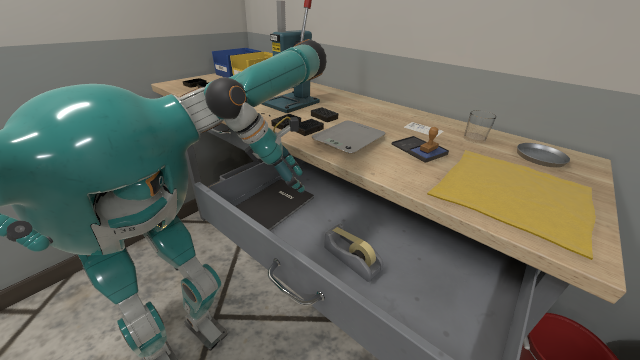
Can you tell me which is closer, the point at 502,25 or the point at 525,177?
the point at 525,177

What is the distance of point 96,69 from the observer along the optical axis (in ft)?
4.164

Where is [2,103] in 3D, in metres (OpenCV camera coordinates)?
(-1.232, -0.297, 1.089)

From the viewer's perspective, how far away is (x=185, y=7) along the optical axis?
1451mm

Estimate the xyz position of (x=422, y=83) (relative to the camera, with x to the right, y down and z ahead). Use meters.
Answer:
(0.442, -0.416, 1.209)

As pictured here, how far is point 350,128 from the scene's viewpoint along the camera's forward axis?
38.97 inches

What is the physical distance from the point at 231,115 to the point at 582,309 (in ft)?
5.080

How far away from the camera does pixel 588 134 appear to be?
932 millimetres

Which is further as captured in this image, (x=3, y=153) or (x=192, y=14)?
(x=192, y=14)

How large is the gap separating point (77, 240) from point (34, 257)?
109.3 cm

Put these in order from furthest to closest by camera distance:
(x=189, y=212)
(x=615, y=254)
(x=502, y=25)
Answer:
(x=189, y=212), (x=502, y=25), (x=615, y=254)

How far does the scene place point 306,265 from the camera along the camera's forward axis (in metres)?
0.555

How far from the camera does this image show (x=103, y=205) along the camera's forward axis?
67.4 centimetres

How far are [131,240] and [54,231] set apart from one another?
47.93 inches

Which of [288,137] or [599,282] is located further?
[288,137]

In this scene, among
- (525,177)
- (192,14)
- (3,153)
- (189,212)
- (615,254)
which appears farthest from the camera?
(189,212)

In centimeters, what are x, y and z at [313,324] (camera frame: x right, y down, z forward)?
(-3.1, 68.5, 133.2)

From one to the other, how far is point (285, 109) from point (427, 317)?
2.851 ft

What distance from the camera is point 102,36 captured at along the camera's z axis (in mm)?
1242

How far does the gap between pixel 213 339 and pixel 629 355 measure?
1.700 m

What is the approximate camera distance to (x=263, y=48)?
5.704 feet

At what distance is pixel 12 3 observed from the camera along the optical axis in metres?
1.016

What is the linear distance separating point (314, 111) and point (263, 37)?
0.900 metres
